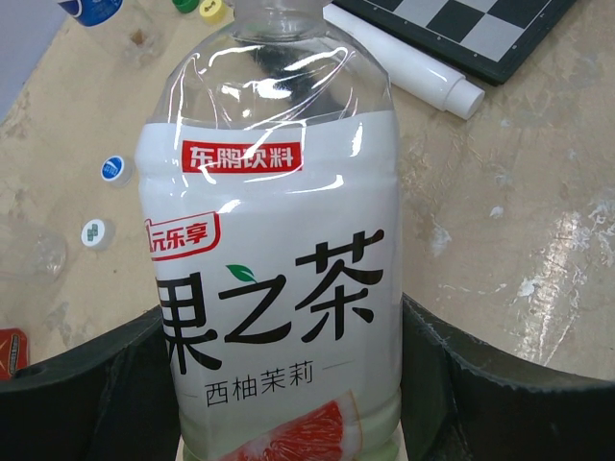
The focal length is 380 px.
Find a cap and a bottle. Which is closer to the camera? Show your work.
Cap: at (97, 234), depth ≈ 36.8 cm
Bottle: at (265, 158), depth ≈ 8.4 cm
Compare the depths: 8.4 < 36.8
Closer to the camera: bottle
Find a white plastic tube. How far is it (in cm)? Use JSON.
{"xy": [436, 84], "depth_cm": 29.7}
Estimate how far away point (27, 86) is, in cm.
49.0
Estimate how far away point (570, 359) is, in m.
0.243
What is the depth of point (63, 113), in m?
0.454
